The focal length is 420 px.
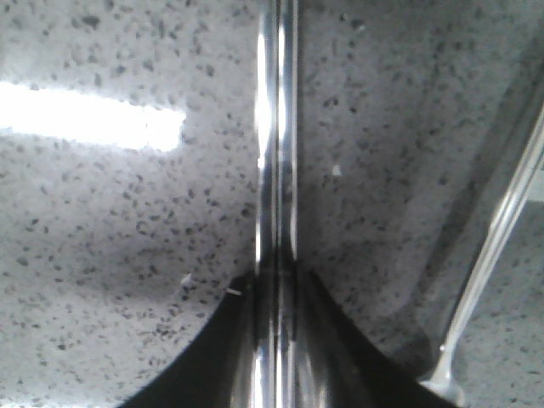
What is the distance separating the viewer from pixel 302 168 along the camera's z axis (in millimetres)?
112

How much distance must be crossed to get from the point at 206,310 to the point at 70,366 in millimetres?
45

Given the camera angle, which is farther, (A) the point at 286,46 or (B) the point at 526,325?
(B) the point at 526,325

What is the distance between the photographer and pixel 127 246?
115 millimetres

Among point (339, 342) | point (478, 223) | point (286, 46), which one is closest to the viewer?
point (339, 342)

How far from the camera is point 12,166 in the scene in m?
0.104

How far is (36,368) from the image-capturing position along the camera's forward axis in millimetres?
127

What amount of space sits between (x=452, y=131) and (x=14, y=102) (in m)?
0.109

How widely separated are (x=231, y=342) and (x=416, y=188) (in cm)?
6.7

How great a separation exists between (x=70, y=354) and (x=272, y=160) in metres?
0.084

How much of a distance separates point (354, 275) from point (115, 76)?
8.5 centimetres

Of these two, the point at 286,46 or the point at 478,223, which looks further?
the point at 478,223

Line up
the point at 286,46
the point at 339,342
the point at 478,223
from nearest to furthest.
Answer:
1. the point at 339,342
2. the point at 286,46
3. the point at 478,223

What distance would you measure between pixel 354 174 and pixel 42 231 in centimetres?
8.4

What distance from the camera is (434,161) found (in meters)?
0.114

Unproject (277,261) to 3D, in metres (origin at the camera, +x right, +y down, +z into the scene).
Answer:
(0.002, 0.019, 0.120)

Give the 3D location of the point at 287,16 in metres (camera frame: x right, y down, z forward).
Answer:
(0.004, -0.041, 0.098)

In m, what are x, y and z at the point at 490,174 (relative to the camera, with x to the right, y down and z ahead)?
(0.061, -0.005, 0.117)

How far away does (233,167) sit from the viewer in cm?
11.0

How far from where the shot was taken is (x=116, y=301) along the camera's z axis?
0.121 m

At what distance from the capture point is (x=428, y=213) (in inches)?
4.72

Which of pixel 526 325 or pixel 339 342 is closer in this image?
pixel 339 342

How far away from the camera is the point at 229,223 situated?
11.5cm
